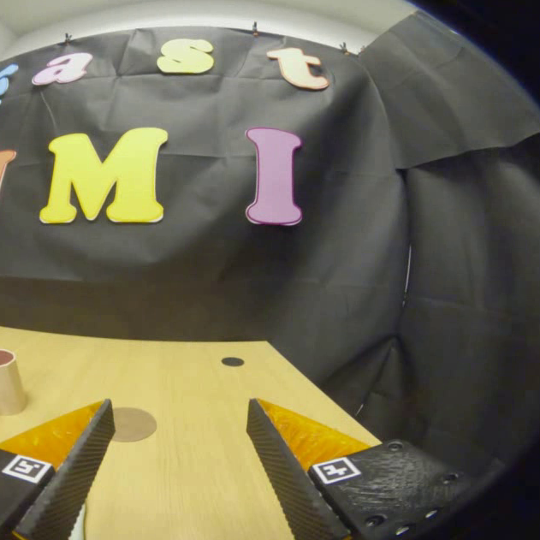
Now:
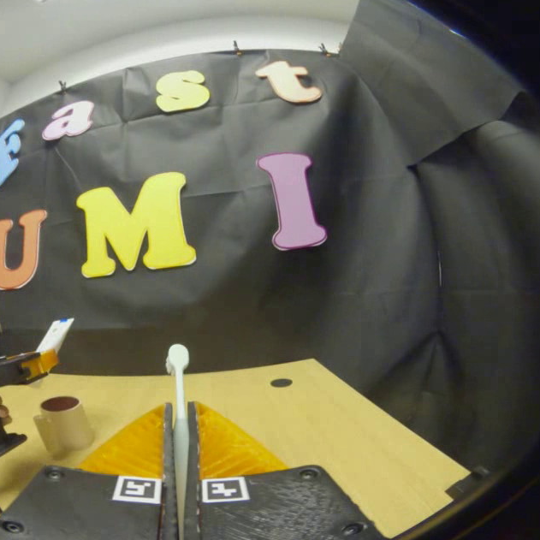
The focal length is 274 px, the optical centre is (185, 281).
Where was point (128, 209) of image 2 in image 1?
[101, 158]
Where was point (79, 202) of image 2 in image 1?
[51, 145]
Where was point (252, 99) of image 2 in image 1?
[255, 76]
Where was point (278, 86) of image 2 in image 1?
[286, 69]
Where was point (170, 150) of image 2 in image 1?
[159, 108]
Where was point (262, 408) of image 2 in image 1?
[210, 386]
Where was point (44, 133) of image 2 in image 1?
[35, 79]
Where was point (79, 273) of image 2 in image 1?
[36, 218]
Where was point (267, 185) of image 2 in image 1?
[251, 156]
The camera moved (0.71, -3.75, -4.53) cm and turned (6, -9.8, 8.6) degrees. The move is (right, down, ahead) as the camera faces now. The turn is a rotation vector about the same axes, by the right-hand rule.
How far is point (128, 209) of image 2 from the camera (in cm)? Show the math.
Same point in image 1: (101, 158)
Lens distortion: too large to triangulate
Depth by eye: about 81.8 cm
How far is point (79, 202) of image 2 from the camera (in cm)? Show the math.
Same point in image 1: (51, 145)
Lens distortion: too large to triangulate
Depth by eye: about 85.4 cm
